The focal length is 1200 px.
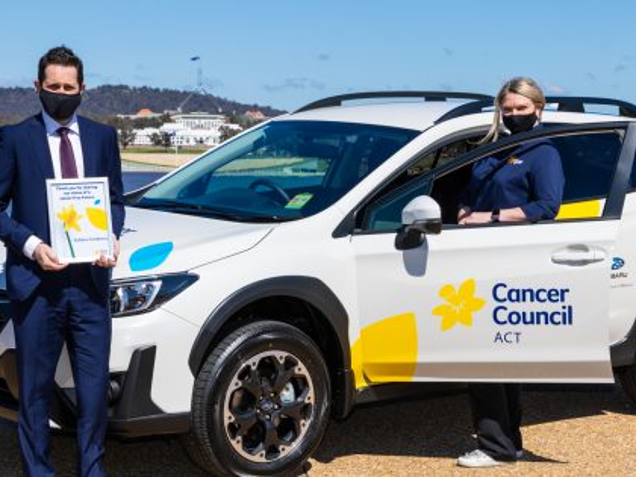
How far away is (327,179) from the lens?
19.2 feet

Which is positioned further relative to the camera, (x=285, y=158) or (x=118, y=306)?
(x=285, y=158)

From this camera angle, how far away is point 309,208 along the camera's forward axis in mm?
5564

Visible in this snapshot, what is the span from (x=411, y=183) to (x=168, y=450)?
1791 millimetres

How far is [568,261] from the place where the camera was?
18.4 feet

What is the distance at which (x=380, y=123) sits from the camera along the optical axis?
611cm

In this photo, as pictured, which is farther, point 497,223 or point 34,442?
point 497,223

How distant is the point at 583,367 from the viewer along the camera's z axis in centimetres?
557

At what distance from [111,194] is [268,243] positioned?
2.68 ft

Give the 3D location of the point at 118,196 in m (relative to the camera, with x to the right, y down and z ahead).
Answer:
(-0.78, -0.17, 4.71)

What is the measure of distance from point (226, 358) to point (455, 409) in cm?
235

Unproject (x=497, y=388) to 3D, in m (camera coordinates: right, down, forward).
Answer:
(0.84, 0.70, 5.59)

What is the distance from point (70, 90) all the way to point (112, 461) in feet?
6.83

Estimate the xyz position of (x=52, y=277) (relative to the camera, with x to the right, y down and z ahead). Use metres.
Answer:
(-0.99, 0.15, 4.49)

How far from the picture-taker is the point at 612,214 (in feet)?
19.8

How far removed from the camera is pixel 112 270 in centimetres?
492

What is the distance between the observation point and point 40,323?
4.52 metres

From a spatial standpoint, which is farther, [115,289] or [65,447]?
[65,447]

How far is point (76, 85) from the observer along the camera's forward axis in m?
4.49

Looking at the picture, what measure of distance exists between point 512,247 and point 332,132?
1.21m

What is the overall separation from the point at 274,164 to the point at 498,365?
1.62m
